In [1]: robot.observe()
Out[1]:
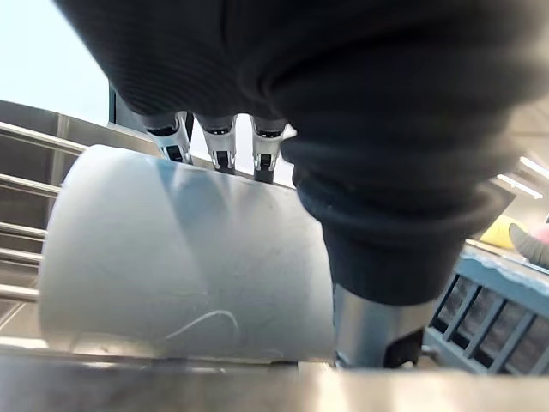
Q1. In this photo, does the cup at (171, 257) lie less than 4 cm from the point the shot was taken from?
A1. no

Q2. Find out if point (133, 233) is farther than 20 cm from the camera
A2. no

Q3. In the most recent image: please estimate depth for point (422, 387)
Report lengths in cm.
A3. roughly 8.5 cm

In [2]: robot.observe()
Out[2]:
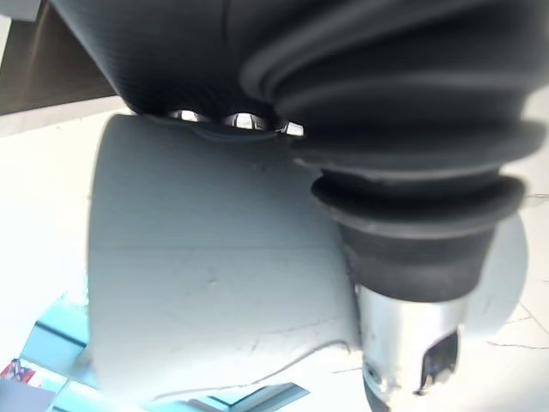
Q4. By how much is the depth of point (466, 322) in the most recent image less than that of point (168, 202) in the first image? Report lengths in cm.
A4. 2.4 cm

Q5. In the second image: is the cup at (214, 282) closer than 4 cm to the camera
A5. no

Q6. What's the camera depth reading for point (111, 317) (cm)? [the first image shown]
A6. roughly 9.0 cm

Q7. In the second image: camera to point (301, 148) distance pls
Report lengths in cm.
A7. roughly 6.1 cm

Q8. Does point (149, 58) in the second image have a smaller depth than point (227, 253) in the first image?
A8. yes

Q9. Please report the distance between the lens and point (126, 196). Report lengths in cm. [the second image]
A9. roughly 6.5 cm

